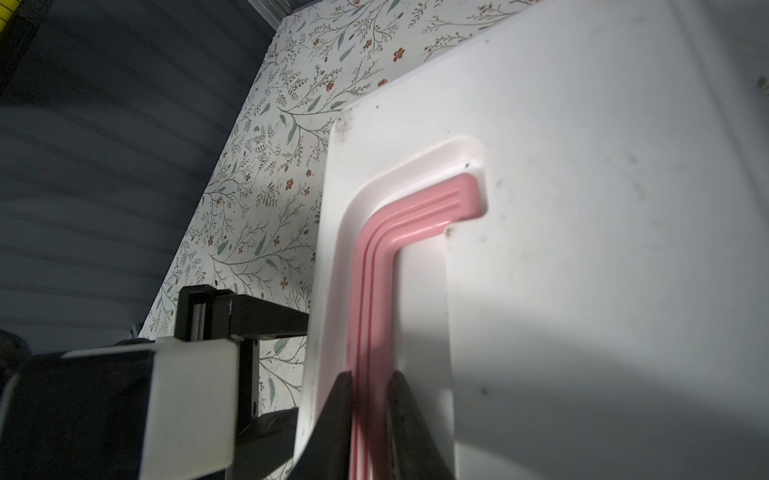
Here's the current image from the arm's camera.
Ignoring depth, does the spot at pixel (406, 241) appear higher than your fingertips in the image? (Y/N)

Y

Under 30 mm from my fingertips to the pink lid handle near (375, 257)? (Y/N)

N

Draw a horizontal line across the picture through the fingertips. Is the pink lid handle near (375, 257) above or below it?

above

